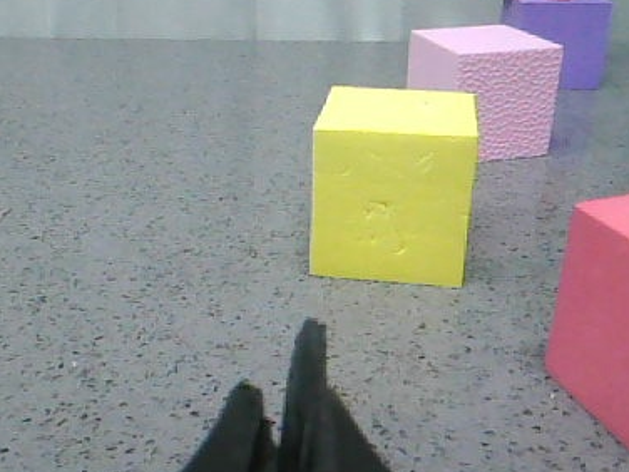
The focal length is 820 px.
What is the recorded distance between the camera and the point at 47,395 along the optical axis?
0.827 ft

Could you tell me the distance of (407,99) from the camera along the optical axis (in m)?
0.335

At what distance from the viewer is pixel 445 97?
339mm

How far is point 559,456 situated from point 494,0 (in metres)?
0.565

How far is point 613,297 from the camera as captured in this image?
9.12 inches

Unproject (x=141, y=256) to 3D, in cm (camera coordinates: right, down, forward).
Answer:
(-7.2, 0.9, 34.1)

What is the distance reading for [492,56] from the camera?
1.399 ft

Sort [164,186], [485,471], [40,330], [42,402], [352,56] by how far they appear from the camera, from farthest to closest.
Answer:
[352,56]
[164,186]
[40,330]
[42,402]
[485,471]

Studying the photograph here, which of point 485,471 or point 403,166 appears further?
point 403,166

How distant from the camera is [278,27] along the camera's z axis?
0.733m

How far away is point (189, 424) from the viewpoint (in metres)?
0.240

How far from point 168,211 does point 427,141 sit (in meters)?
0.141

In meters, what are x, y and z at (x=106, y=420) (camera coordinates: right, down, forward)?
(-0.062, 0.055, 0.241)

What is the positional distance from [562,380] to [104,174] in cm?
26.3

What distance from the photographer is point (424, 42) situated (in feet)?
1.501

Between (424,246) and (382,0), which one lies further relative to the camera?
(382,0)

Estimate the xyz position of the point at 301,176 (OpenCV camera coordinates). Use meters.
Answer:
(-0.007, -0.031, 0.428)

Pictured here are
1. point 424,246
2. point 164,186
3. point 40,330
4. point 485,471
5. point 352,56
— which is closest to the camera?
point 485,471

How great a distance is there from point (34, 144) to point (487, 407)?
1.053 feet

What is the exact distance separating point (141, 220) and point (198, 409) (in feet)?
0.485

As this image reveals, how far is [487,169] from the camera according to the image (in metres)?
0.440

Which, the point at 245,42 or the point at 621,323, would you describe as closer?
the point at 621,323

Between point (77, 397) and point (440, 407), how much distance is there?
112mm
